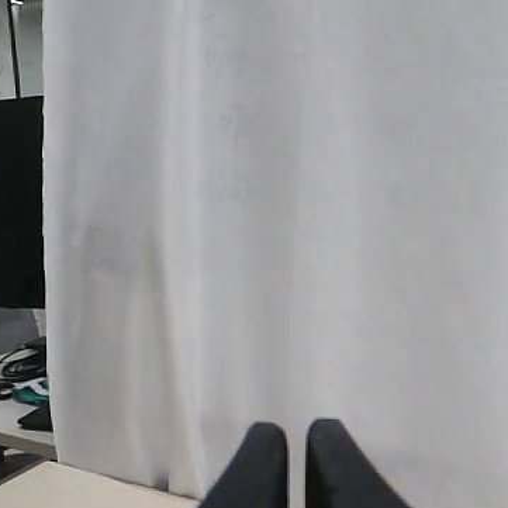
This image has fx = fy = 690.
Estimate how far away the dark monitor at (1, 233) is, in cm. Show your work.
Actual span ≈ 38.7 cm
Endpoints: (0, 100), (2, 306)
Apparent span = sqrt((2 - 0)^2 + (306 - 100)^2) = 206 px
Distance = focal length * actual span / apparent span = 690 * 38.7 / 206 = 129.6 cm
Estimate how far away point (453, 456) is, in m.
0.74
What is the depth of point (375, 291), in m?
0.75
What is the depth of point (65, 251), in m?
0.94
